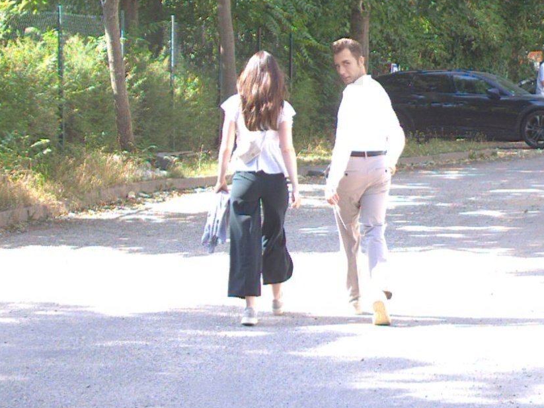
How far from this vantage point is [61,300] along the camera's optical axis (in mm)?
15349

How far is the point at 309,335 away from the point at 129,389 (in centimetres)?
238

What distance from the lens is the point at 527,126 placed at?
4223 cm

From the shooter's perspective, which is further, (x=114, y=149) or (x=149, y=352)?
(x=114, y=149)

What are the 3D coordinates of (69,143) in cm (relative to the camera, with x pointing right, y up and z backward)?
(-235, 70, -2643)

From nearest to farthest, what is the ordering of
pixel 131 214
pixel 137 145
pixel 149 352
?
pixel 149 352 → pixel 131 214 → pixel 137 145

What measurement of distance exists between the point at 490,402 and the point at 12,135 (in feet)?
46.0

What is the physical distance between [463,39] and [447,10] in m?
2.84

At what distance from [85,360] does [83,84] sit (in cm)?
1465

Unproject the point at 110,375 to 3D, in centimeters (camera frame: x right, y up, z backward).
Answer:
(-83, -87, -1176)

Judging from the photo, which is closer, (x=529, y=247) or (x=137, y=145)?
(x=529, y=247)

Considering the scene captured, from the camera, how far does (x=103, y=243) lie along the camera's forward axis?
19855mm

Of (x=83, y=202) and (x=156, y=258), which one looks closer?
(x=156, y=258)

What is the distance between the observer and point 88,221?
2184 cm

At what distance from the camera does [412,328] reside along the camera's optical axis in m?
13.8

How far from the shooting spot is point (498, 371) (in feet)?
38.9

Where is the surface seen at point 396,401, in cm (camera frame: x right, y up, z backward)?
(60, -93, -1084)

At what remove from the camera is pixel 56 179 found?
22.9 metres

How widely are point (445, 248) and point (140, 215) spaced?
14.5 feet

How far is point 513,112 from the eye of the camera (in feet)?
138

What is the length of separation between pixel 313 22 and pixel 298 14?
871 millimetres

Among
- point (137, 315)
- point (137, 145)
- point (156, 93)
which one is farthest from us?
point (156, 93)

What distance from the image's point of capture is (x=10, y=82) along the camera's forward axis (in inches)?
955
